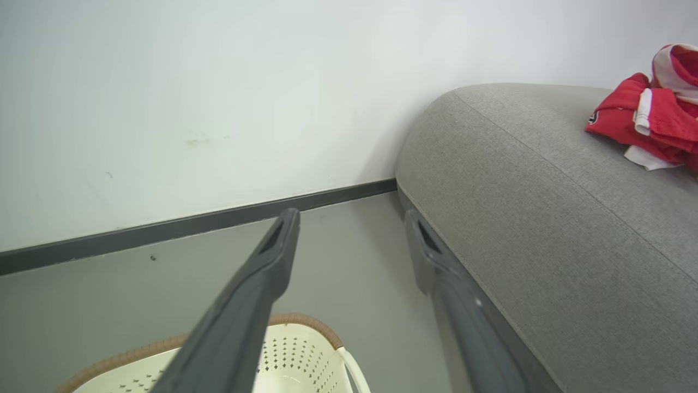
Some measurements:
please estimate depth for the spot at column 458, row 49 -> Approx. 493 millimetres.
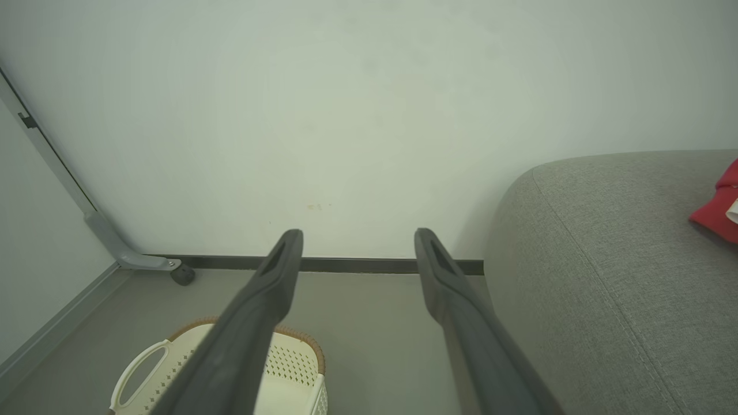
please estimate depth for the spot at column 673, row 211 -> Approx. 268 millimetres.
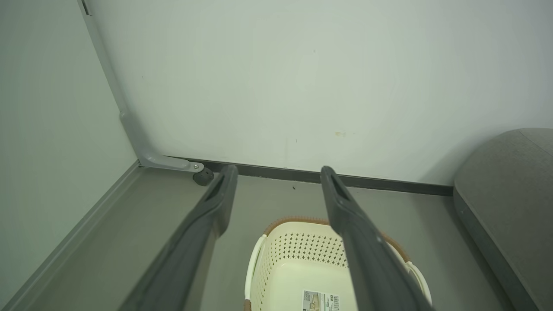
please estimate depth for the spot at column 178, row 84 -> Approx. 558 millimetres.
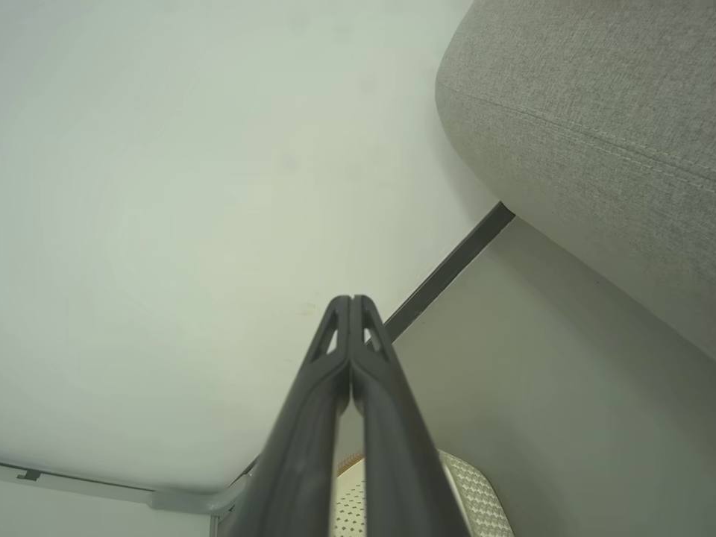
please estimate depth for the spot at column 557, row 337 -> Approx. 508 millimetres.
